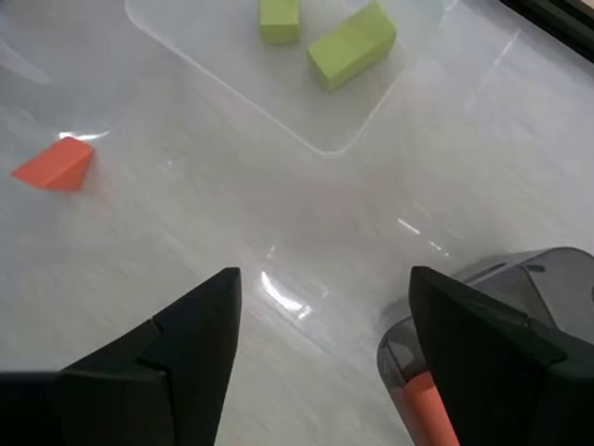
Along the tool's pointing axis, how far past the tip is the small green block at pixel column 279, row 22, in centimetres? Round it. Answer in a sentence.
The gripper's remaining advance to be level with the small green block at pixel column 279, row 22 is 23 cm.
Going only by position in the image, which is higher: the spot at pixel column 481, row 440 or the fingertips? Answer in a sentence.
The fingertips are higher in the image.
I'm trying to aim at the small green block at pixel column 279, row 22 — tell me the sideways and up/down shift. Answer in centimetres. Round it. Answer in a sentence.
The end effector points straight at the small green block at pixel column 279, row 22 after shifting 2 cm to the left and 9 cm up.
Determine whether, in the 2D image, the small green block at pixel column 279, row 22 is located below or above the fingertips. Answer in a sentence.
The small green block at pixel column 279, row 22 appears above the fingertips in the 2D image.
